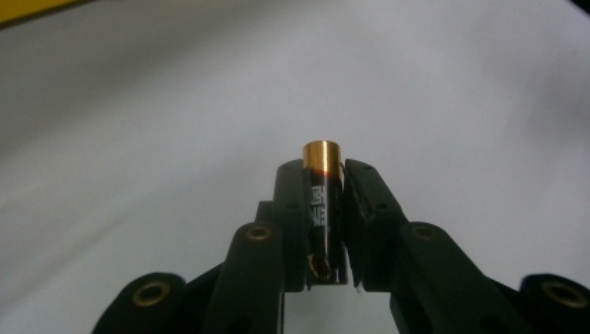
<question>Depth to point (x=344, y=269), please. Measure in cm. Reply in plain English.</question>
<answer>Approximately 8.7 cm.</answer>
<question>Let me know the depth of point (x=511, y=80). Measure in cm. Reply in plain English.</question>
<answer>That's 24.2 cm.</answer>
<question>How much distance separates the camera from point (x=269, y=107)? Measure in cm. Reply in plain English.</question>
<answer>16.7 cm, roughly.</answer>
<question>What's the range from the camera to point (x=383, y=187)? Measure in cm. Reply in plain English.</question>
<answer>Maybe 8.7 cm.</answer>
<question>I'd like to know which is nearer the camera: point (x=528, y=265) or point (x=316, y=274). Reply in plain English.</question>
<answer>Looks like point (x=316, y=274).</answer>
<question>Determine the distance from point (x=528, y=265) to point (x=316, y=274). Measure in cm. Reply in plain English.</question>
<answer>~15.8 cm</answer>
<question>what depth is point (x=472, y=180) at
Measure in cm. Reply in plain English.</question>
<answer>Point (x=472, y=180) sits about 18.7 cm away.</answer>
